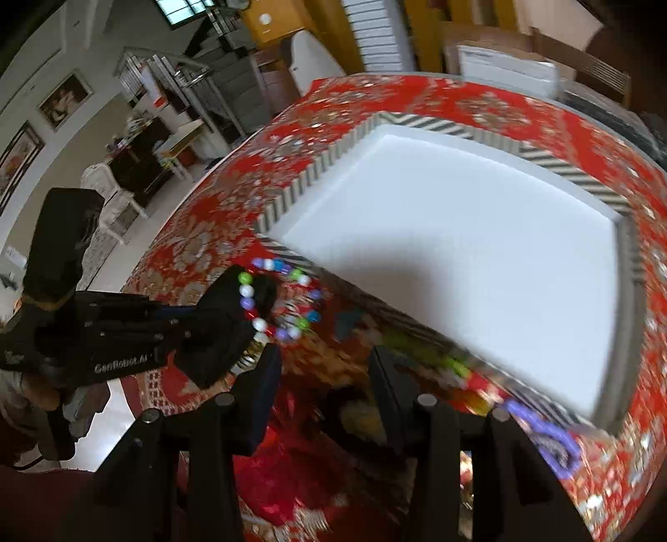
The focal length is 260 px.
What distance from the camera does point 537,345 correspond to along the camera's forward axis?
123mm

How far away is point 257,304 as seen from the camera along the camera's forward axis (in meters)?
0.194

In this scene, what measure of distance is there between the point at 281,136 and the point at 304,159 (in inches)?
4.97

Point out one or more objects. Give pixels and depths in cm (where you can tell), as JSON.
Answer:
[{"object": "red pouch", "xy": [292, 480], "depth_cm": 12.4}, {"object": "bracelet", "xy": [284, 300]}]

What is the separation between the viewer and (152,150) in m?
2.405

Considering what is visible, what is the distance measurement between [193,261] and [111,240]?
3177 mm

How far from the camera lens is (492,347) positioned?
13.7cm

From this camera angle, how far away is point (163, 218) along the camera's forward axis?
2164mm

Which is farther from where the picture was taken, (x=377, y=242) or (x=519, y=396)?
(x=377, y=242)

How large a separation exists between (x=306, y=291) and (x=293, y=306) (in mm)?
16

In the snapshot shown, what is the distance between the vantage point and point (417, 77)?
371 millimetres

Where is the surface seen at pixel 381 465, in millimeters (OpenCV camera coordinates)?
(33, 102, 116)

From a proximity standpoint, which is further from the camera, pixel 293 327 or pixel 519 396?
pixel 293 327

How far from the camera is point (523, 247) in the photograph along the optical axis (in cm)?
15.8

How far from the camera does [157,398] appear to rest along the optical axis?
204mm

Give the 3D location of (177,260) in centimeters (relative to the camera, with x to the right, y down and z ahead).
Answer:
(-19.4, -3.4, 30.4)

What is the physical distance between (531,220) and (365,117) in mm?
297
